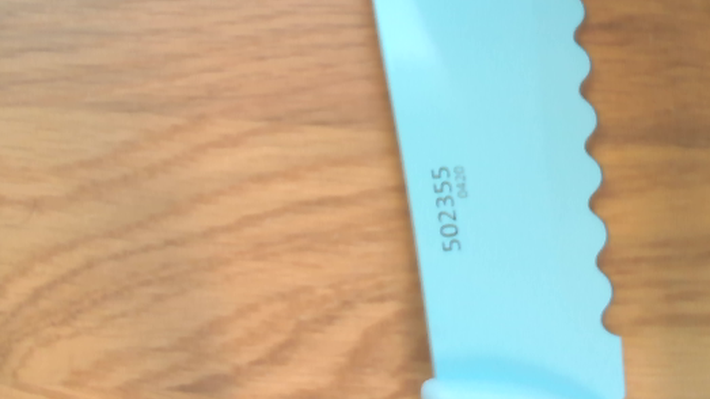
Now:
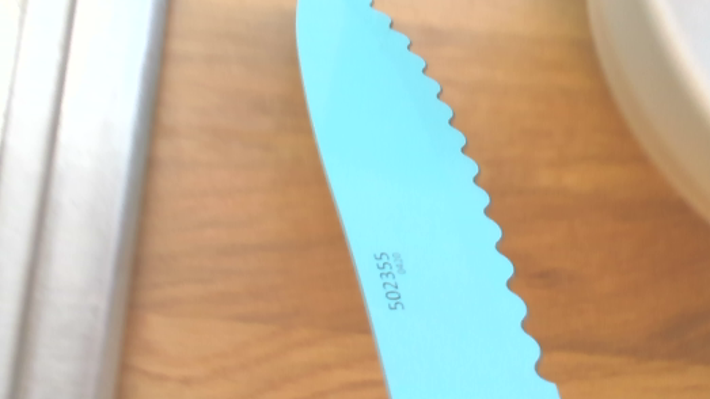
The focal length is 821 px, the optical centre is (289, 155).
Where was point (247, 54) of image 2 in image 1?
out of view
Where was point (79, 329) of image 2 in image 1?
out of view
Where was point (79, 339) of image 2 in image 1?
out of view
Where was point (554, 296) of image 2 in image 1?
[628, 60]
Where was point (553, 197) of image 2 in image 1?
out of view
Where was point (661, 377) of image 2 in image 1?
out of view
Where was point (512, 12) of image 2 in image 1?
out of view
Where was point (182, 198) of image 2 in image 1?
out of view
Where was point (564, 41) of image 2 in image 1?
out of view
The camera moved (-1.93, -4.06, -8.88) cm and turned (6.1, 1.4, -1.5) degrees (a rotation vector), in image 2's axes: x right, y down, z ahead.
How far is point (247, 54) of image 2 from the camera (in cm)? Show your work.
Match in image 1: out of view, so can't triangulate
Estimated depth ~ 24.8 cm
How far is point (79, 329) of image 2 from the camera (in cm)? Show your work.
Match in image 1: out of view, so can't triangulate
Estimated depth ~ 21.9 cm
